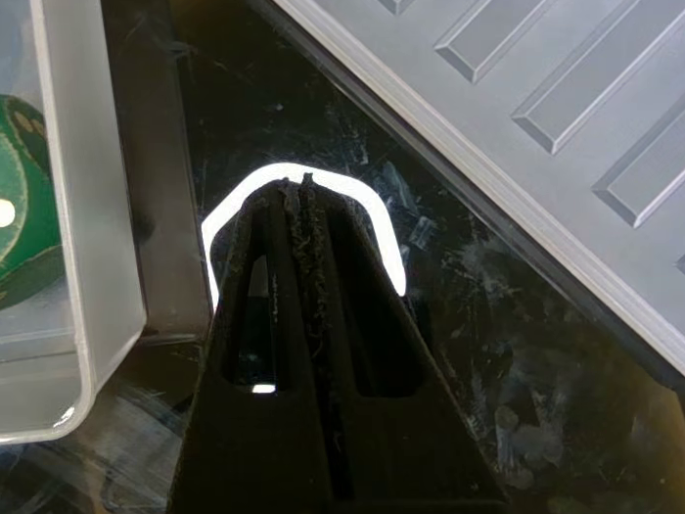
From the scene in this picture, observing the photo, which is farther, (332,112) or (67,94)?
(332,112)

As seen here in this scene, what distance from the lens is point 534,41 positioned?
198 mm

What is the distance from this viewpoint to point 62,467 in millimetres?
199

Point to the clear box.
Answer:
(84, 163)

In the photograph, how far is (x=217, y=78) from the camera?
203 millimetres

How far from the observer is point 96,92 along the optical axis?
174 mm

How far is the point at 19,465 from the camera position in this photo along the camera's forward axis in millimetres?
198

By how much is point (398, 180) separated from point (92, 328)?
4.20 inches

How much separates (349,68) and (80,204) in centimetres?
10.0

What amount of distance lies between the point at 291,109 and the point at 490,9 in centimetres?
6.7

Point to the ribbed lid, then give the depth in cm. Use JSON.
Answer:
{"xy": [544, 56], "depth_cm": 19.8}

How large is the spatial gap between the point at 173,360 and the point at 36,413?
6.4 centimetres

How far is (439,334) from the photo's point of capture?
0.204m

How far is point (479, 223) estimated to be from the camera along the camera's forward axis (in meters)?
0.204

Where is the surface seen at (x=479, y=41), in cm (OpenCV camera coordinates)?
(4.1, -6.5, 19.7)

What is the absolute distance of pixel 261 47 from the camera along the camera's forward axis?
203mm

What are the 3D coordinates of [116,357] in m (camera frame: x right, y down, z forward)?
(-0.058, 0.026, 0.157)

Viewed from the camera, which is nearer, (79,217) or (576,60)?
(79,217)
